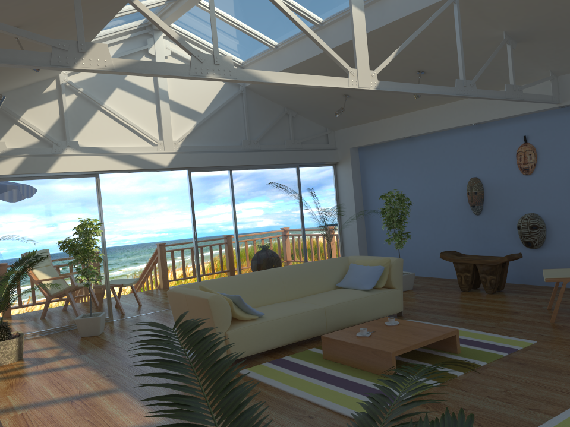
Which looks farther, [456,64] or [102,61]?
[456,64]

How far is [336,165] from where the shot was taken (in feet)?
31.0

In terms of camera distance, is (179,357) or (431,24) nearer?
(179,357)

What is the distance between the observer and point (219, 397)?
131 cm

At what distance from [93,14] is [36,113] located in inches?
99.9

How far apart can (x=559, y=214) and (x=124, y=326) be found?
5565 mm

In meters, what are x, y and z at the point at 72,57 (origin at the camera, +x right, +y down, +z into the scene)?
(-1.21, -0.89, 2.98)

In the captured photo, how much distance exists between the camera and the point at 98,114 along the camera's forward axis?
7.02 metres

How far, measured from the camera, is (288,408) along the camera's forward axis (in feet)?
11.5

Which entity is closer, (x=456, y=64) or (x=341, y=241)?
(x=456, y=64)

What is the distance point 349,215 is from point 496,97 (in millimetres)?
4173

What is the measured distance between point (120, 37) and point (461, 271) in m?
5.54

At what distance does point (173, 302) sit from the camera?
16.4ft

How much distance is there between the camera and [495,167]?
717cm

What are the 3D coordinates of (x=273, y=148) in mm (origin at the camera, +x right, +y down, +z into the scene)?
(-185, -1060, 8613)

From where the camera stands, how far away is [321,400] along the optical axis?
11.7ft

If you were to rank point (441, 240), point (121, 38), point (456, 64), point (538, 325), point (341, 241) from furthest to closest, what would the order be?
point (341, 241), point (441, 240), point (121, 38), point (456, 64), point (538, 325)

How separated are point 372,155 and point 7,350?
614 centimetres

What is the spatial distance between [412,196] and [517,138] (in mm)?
1932

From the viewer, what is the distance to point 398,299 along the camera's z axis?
5688 millimetres

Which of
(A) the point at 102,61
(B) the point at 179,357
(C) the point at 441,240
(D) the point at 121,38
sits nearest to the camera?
(B) the point at 179,357

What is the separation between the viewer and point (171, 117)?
763cm

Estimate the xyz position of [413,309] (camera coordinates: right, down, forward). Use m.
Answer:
(1.49, 1.11, 6.10)
